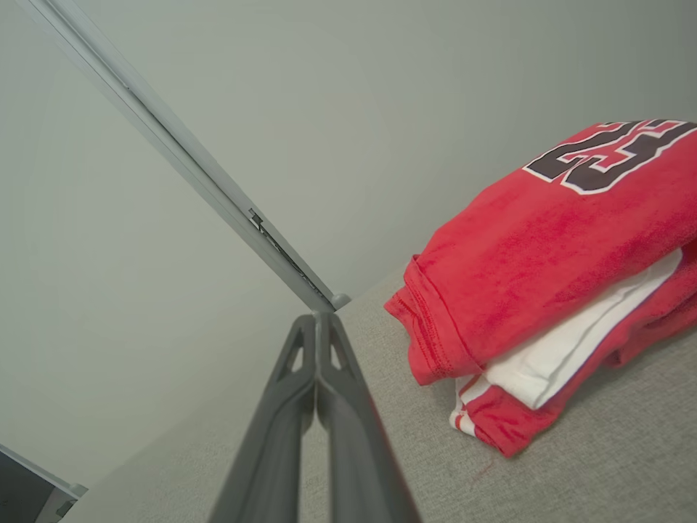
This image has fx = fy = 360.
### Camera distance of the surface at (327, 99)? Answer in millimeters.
About 648mm from the camera.

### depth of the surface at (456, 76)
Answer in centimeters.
It's roughly 65.7cm from the lens.

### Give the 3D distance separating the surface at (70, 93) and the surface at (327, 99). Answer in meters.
Just about 0.450m.

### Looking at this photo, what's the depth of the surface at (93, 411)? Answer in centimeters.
85.8cm.

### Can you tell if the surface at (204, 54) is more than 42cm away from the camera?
yes

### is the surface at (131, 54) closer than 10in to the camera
no

